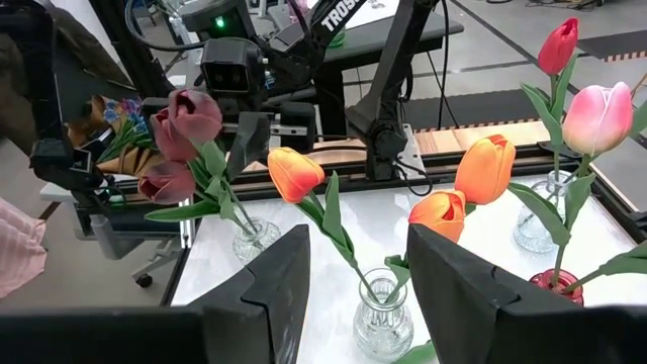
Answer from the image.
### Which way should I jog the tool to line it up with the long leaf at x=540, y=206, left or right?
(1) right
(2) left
1

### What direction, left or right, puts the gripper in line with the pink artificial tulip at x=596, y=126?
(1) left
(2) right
2

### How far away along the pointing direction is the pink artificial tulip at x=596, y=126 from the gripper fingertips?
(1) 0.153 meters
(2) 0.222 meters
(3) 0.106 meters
3

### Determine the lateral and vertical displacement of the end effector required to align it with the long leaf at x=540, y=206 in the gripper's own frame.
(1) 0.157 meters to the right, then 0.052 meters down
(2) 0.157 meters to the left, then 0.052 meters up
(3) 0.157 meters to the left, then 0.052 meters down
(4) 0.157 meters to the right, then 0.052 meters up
1

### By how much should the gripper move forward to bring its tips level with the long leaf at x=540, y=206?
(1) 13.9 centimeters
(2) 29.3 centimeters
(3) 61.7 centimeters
1

